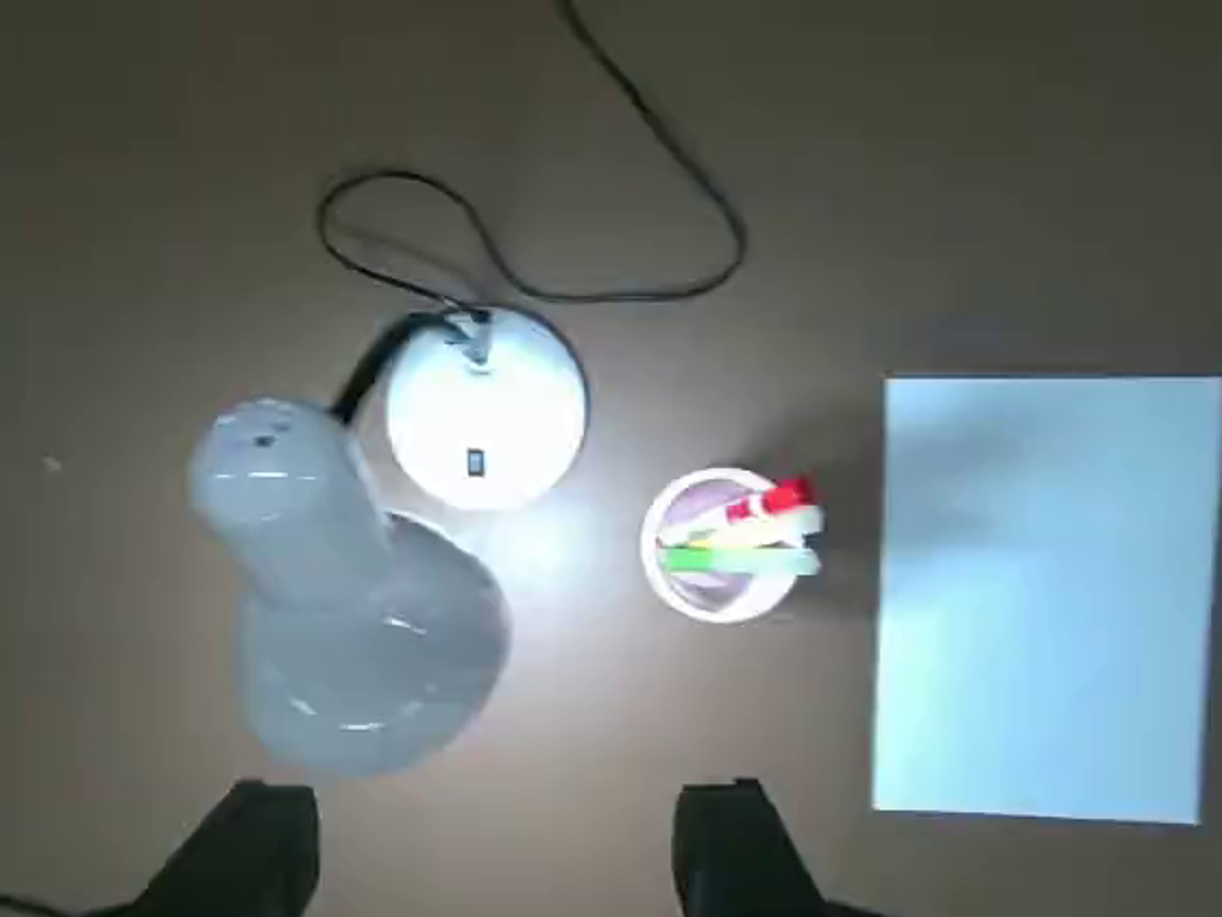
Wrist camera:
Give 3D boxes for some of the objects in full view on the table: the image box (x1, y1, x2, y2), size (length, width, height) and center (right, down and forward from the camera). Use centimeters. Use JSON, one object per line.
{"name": "white cup", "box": [640, 468, 797, 623], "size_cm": [9.1, 8.2, 8.6], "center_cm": [6.1, 5.4, 53.8]}

